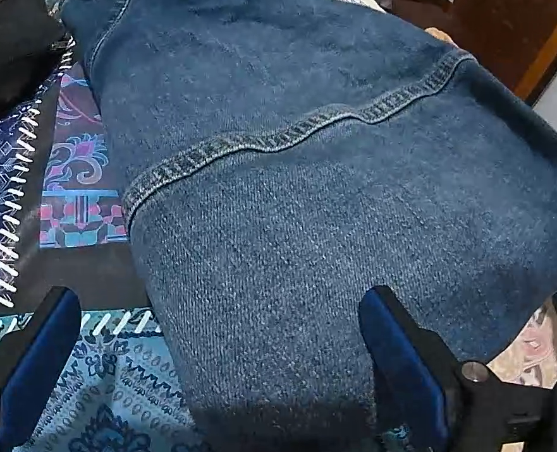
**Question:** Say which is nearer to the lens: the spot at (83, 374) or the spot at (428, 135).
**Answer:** The spot at (83, 374).

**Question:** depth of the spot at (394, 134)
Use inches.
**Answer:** ~7 inches.

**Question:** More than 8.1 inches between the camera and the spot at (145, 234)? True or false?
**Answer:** False.

